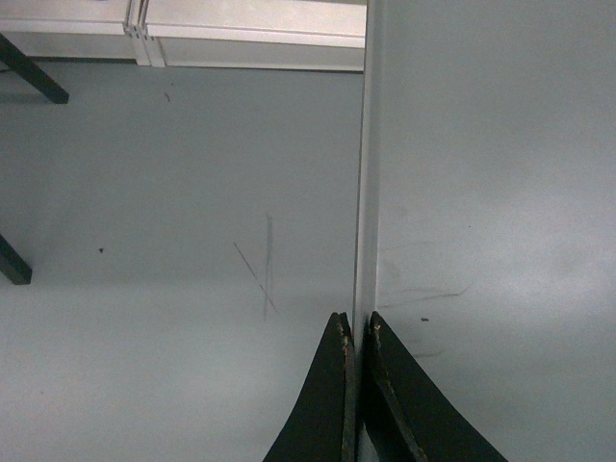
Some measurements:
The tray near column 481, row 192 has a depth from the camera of 12 centimeters.
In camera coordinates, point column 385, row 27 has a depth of 12 centimeters.
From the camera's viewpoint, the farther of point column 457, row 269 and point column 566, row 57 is point column 566, row 57.
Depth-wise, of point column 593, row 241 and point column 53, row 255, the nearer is point column 593, row 241.
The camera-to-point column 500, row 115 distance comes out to 12 centimeters.
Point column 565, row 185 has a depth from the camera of 12 centimeters.
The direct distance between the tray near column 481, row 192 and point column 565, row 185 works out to 3 centimeters.
